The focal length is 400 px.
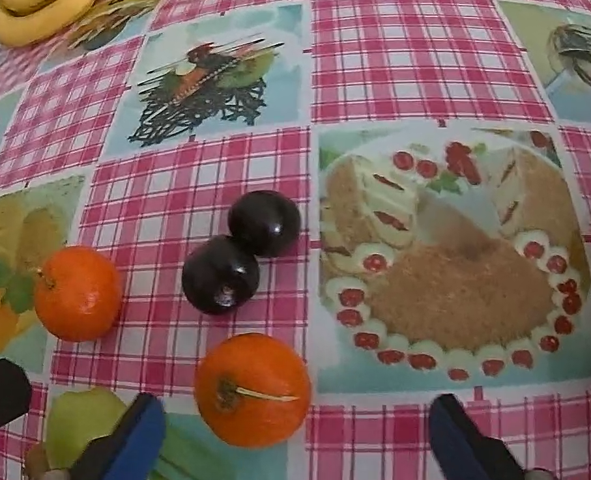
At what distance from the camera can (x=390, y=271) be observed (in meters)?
0.146

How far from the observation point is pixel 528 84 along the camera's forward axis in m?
0.175

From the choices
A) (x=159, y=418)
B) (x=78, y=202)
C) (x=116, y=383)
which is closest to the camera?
(x=159, y=418)

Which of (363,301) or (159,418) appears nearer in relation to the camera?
(159,418)

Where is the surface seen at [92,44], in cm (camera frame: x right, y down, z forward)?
(-16.7, -17.0, 27.6)

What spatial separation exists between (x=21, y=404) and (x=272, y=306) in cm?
9.6

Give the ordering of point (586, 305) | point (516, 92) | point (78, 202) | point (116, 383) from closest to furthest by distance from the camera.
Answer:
point (586, 305) → point (116, 383) → point (516, 92) → point (78, 202)

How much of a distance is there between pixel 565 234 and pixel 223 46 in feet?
0.705

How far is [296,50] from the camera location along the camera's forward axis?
213 millimetres

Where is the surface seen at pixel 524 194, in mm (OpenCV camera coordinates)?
(96, -22, 148)

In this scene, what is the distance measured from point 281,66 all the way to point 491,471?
0.209m

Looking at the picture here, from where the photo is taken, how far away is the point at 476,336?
0.128 m

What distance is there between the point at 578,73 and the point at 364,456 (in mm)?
229

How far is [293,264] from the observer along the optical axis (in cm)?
15.4

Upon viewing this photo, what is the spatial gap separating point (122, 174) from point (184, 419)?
0.130 meters

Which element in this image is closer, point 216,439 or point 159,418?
point 159,418

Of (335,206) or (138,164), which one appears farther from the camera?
(138,164)

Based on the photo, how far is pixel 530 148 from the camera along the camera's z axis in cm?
15.7

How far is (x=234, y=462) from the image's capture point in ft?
0.406

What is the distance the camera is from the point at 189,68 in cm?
22.6

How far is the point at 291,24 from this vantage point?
0.226 meters

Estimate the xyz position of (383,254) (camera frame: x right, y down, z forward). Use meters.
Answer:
(0.033, 0.005, 0.149)

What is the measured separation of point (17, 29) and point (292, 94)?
1.171ft
